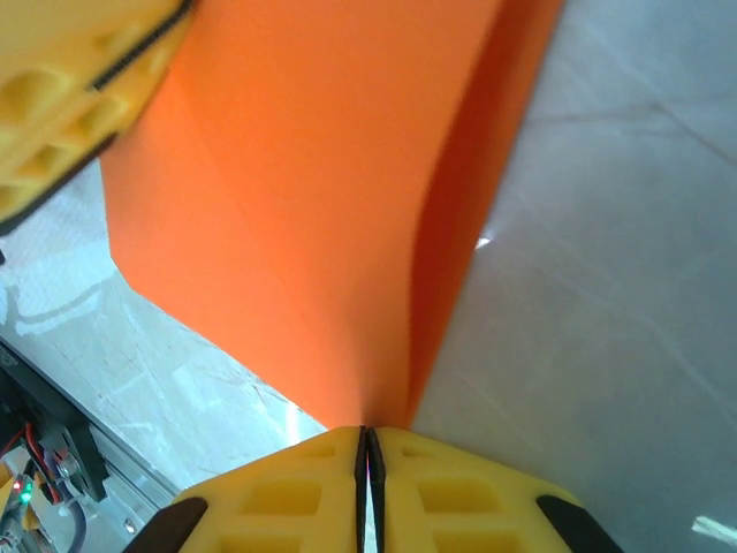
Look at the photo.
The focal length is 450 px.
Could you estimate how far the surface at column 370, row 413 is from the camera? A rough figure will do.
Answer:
9 cm
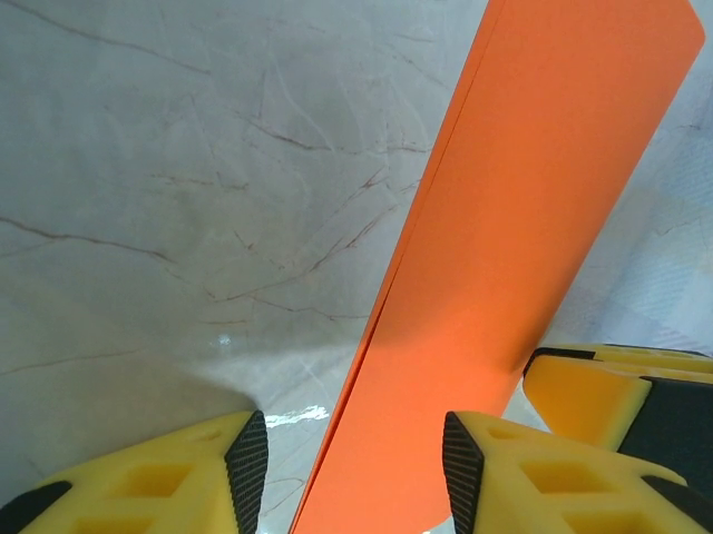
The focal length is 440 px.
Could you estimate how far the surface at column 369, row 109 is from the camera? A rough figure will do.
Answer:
8 cm
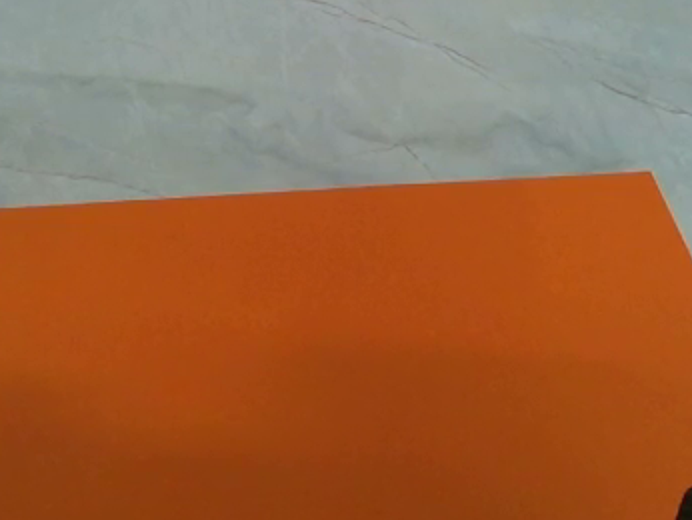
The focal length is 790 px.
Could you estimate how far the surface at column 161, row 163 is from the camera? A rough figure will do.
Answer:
20 cm
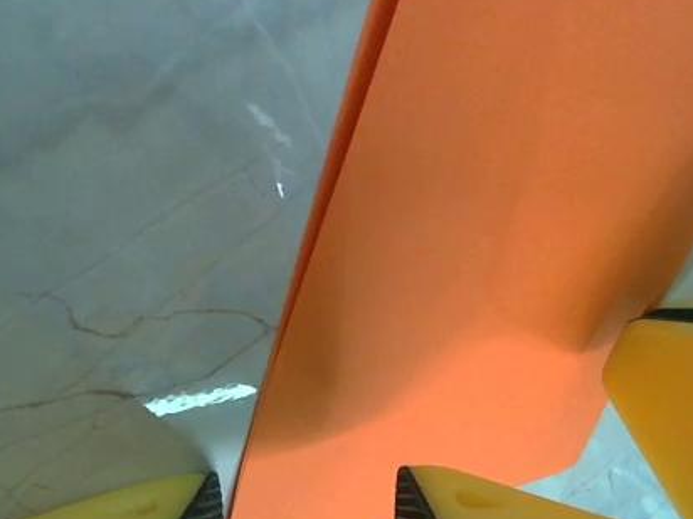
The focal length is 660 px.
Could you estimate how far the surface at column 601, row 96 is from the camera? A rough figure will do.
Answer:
10 cm
